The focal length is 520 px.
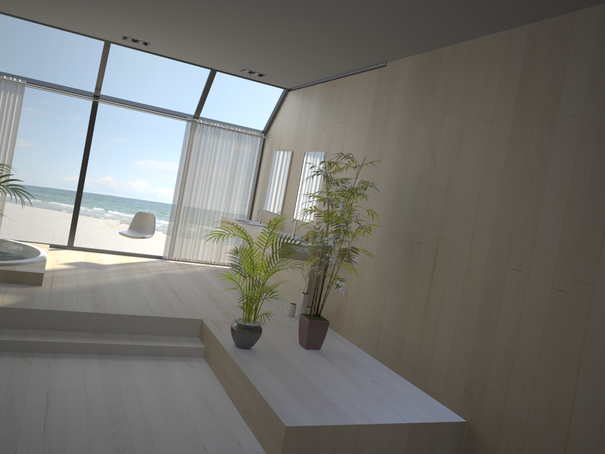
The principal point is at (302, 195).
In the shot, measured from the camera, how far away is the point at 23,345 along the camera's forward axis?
403 cm

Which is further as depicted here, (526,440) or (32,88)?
(32,88)

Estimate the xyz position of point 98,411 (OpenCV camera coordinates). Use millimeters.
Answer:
(-1293, 1369, 3323)

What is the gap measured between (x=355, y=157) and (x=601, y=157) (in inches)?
110

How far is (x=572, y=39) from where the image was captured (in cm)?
328

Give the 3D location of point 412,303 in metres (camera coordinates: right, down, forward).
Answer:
(0.90, 0.88, 4.27)

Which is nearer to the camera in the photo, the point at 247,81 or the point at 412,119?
the point at 412,119

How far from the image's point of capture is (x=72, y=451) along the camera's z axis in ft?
9.25

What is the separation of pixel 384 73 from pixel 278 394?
10.7 ft

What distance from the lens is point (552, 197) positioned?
322 cm

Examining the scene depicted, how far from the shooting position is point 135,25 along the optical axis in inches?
218

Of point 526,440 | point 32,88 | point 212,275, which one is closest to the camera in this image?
point 526,440

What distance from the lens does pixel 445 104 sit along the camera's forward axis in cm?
430

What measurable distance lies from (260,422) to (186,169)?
4837 mm

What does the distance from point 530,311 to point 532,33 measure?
1.87 m

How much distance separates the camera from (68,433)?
2997 millimetres

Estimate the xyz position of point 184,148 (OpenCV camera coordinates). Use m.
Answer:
(-1.71, -0.68, 7.54)

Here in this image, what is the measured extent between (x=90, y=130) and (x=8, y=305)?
3.41 meters

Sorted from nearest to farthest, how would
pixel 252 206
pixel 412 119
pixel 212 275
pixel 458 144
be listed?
1. pixel 458 144
2. pixel 412 119
3. pixel 212 275
4. pixel 252 206

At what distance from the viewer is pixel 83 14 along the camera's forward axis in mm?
5469

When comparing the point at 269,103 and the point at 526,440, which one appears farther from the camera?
the point at 269,103

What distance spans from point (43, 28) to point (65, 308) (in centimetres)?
1395

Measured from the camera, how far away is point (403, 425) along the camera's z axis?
3330 mm
